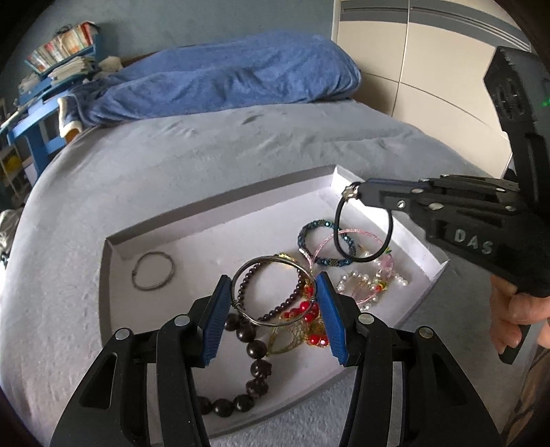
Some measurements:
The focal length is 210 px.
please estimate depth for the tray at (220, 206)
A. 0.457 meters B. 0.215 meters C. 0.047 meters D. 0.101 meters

B

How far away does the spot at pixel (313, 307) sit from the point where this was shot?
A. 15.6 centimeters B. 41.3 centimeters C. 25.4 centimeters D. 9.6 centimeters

A

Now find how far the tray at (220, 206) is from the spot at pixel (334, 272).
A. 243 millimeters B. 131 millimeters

B

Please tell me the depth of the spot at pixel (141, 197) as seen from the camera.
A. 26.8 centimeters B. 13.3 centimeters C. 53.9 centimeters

A

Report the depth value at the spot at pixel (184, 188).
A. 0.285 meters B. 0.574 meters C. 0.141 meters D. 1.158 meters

A

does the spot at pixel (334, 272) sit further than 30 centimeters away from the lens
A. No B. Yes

A

